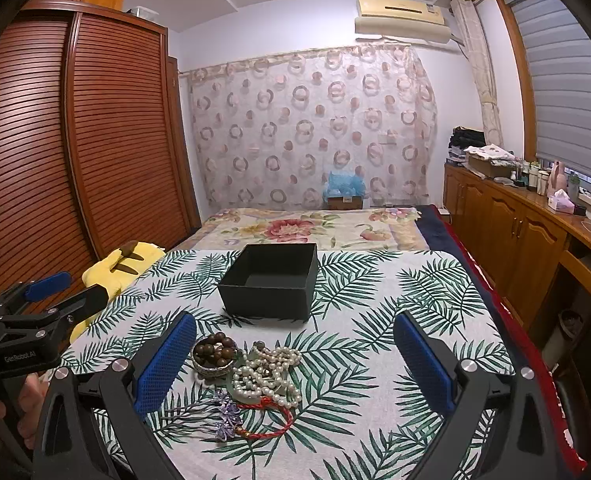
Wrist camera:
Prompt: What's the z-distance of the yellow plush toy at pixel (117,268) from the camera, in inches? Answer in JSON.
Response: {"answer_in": 26.0}

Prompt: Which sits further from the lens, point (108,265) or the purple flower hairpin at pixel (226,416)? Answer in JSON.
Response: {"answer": "point (108,265)"}

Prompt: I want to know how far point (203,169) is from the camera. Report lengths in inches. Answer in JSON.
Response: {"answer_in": 90.4}

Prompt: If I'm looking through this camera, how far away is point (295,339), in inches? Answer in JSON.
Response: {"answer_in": 11.7}

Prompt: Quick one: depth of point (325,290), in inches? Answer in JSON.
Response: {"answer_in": 15.1}

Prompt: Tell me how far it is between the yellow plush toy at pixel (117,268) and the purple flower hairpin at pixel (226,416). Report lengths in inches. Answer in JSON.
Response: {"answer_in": 28.4}

